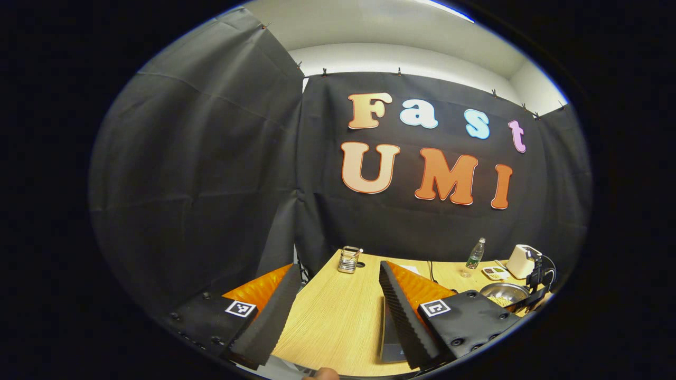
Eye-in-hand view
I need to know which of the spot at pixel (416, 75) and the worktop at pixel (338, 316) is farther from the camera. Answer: I think the spot at pixel (416, 75).
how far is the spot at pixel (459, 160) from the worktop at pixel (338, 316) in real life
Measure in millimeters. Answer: About 978 mm.
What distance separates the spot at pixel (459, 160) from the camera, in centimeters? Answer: It's roughly 73.9 cm from the lens.
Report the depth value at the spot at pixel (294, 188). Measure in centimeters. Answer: Roughly 111.0 cm.
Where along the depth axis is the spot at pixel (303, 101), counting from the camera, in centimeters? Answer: That's 105.0 cm.
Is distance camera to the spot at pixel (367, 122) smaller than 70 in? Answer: Yes.
